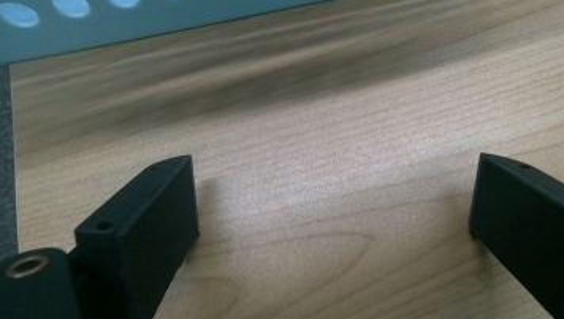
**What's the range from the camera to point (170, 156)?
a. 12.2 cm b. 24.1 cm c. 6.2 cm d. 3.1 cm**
a.

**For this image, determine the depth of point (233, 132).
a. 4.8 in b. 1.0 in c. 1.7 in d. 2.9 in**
a.

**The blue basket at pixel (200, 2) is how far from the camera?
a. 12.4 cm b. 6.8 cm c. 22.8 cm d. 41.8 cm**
a.

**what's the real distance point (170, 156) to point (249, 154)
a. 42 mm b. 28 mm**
b.

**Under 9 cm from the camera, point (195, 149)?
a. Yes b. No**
b.

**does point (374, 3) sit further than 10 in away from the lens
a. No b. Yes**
a.

